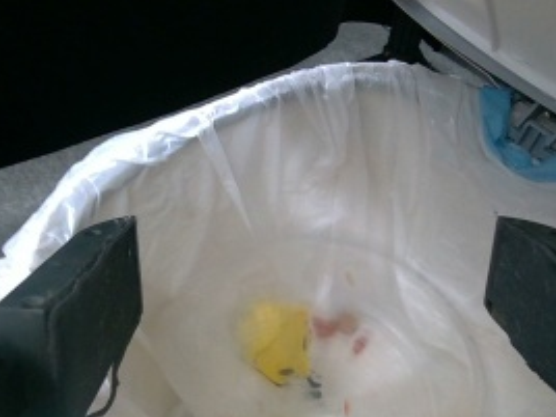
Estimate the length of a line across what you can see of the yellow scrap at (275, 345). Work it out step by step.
Actual span ≈ 4.2 cm
Endpoints: (275, 301), (275, 382)
Apparent span = 382 − 301 = 81 px
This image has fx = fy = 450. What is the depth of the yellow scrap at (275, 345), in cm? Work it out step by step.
Depth = focal length × actual span ÷ apparent span = 450 × 4.2 ÷ 81 = 23.3 cm
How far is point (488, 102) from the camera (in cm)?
19.1
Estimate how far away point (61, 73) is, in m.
1.10
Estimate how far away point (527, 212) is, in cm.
17.4
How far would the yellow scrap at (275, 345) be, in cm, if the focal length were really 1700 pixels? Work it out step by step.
Depth = focal length × actual span ÷ apparent span = 1700 × 4.2 ÷ 81 = 88.1 cm
